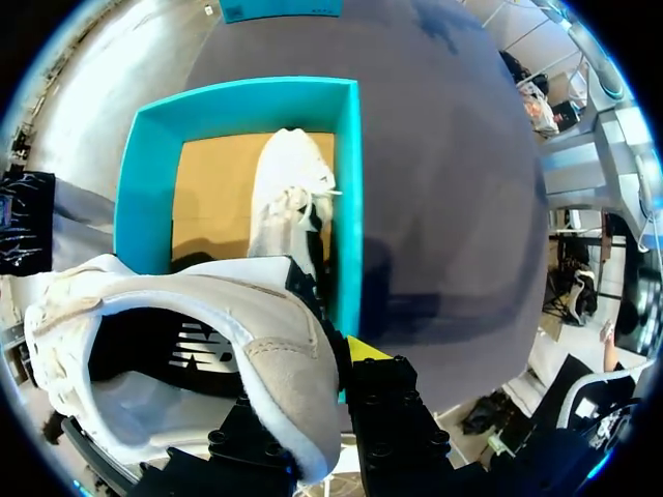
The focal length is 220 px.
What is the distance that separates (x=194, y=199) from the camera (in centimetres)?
30.5

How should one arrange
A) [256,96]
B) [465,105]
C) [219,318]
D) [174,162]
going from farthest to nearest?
[465,105] → [174,162] → [256,96] → [219,318]

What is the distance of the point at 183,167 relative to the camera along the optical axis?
0.298m

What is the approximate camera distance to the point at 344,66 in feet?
1.056

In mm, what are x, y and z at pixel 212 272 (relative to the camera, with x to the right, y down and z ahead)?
(-70, 12, 118)

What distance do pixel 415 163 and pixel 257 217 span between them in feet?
0.949

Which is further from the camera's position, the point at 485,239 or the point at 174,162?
the point at 485,239

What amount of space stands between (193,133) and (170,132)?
0.042 meters

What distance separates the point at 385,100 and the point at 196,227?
0.410m

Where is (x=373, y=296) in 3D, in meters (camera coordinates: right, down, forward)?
(0.072, 0.071, 0.354)

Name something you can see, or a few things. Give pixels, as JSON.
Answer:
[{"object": "held shoe", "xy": [208, 331]}]

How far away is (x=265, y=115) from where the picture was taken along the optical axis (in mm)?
257

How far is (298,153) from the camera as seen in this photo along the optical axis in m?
0.251

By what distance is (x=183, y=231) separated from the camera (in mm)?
307

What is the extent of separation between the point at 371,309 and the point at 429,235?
0.537ft

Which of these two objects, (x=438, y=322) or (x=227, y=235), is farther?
(x=438, y=322)

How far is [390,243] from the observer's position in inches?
13.82

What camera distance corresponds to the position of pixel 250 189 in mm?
317
